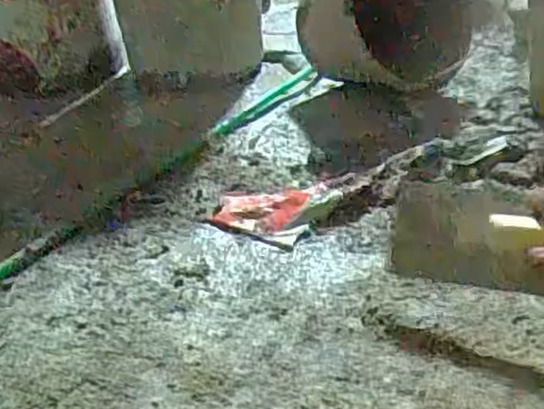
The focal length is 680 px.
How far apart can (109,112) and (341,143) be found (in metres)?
0.555

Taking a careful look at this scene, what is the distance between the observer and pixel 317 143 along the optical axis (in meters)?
1.085

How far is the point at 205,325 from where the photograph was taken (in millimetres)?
725

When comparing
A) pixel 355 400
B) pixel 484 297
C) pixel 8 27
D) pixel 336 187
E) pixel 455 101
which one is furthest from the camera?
pixel 8 27

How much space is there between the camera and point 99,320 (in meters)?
0.753

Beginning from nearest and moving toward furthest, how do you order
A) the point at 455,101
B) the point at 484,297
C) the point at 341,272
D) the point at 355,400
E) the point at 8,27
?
the point at 355,400 < the point at 484,297 < the point at 341,272 < the point at 455,101 < the point at 8,27

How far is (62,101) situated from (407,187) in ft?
2.523

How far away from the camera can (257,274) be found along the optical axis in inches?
31.78

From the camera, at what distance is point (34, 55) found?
4.314 feet

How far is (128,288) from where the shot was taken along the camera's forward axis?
0.804 metres

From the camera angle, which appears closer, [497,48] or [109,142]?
[109,142]

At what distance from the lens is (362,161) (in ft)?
3.335

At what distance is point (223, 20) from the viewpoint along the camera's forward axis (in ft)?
4.117

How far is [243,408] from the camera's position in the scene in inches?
24.55

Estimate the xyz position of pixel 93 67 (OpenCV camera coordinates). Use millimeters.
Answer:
(-348, -266, 1338)

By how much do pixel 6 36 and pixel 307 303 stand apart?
0.878 metres

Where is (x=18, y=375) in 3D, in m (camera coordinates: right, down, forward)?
(-0.253, 0.171, 0.682)

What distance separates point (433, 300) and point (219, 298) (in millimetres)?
234

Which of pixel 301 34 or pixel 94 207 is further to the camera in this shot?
pixel 301 34

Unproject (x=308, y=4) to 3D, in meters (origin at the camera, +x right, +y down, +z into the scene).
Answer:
(0.060, -0.332, 1.142)

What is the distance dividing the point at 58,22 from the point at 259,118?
0.442 metres

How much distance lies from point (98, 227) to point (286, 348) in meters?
0.367

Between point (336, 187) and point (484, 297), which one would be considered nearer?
point (484, 297)
